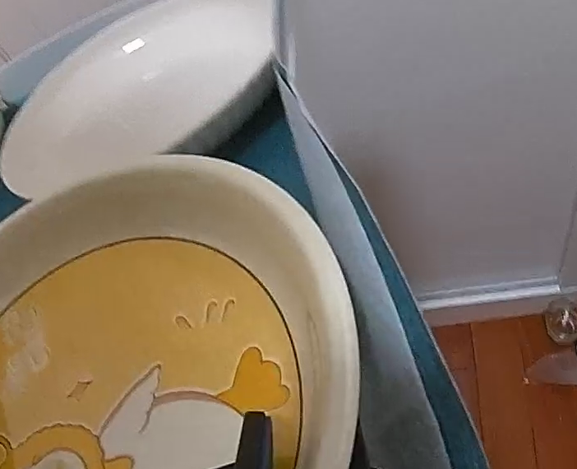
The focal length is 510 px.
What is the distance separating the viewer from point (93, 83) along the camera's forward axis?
11.55 inches

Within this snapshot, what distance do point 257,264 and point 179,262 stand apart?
3.3 centimetres

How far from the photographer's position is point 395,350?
113 millimetres

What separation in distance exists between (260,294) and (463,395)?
788 mm

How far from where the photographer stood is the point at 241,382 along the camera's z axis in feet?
0.444

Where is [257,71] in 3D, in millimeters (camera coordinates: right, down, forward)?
(-13, -70, 211)

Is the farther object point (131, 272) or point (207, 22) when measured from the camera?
point (207, 22)

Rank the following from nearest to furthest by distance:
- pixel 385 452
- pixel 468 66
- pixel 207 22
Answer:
1. pixel 385 452
2. pixel 207 22
3. pixel 468 66

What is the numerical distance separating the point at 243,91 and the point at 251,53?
47 millimetres

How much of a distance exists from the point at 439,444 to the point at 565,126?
560mm

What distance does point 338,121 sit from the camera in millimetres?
587

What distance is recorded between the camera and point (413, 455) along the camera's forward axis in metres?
0.104

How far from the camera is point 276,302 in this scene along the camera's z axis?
5.59 inches

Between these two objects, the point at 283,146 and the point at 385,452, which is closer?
the point at 385,452

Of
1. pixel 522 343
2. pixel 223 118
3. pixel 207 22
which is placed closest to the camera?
pixel 223 118

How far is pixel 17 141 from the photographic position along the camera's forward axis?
0.263m

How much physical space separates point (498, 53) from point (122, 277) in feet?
1.498

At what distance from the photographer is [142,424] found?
14.0 centimetres

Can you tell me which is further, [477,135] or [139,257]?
[477,135]

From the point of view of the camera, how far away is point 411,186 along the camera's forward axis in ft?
2.193

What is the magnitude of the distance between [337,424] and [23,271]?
0.156 metres

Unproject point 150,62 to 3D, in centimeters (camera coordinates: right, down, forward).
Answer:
(-8.4, -10.7, 29.1)

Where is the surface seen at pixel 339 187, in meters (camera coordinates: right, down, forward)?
(0.014, -0.013, 0.138)
